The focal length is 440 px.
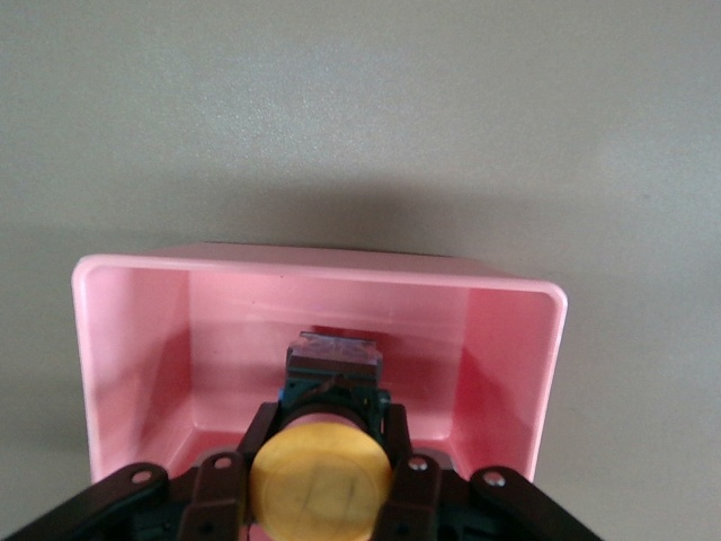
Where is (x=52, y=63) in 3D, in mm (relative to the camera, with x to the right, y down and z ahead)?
(-125, -84, 174)

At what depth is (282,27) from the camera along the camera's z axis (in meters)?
0.175

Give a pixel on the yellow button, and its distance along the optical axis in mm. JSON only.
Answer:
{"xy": [321, 479], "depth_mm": 112}

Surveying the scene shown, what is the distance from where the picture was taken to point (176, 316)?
0.185 metres

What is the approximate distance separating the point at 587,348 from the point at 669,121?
4.33 inches

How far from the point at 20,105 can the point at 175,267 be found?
0.392 ft

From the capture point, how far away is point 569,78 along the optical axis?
0.185 m

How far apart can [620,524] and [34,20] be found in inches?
14.45

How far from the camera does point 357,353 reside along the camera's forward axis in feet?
0.564

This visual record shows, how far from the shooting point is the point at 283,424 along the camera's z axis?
129 millimetres

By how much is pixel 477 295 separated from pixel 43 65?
0.668 ft

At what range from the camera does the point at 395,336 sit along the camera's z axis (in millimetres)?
207

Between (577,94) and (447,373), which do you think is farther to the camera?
(447,373)

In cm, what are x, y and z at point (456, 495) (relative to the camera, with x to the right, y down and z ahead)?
(2.4, 5.7, 11.1)

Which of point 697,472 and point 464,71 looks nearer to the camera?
point 464,71

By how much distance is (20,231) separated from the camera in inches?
7.38

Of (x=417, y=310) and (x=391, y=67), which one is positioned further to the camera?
(x=417, y=310)

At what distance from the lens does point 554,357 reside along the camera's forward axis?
136 millimetres
